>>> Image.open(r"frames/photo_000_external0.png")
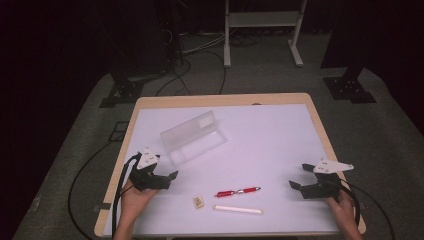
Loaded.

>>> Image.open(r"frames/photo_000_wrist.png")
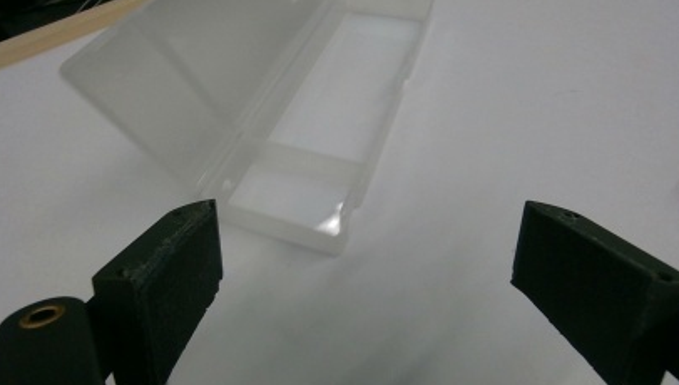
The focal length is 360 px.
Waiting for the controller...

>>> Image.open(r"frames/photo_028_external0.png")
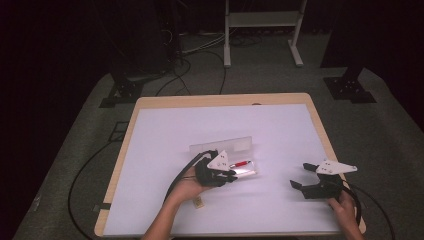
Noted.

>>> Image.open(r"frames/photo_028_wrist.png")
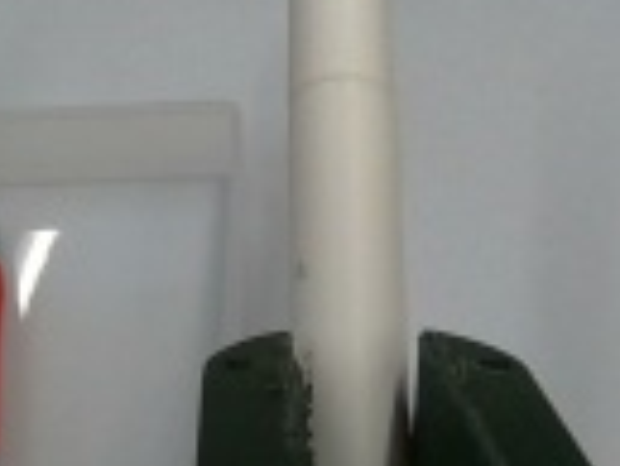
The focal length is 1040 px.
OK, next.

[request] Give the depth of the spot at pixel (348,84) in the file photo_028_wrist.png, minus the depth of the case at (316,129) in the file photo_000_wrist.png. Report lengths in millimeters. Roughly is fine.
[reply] -118 millimetres.
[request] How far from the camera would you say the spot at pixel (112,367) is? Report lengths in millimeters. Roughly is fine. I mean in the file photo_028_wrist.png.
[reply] 183 millimetres.
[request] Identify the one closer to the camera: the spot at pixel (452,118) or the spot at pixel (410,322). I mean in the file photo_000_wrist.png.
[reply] The spot at pixel (410,322).
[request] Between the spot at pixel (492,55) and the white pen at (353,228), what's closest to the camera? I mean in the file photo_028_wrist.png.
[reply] The white pen at (353,228).
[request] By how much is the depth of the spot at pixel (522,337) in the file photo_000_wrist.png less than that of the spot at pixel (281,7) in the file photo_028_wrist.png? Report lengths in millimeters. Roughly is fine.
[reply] 87 millimetres.
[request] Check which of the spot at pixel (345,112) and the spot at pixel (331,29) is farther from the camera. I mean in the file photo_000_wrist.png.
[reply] The spot at pixel (331,29).
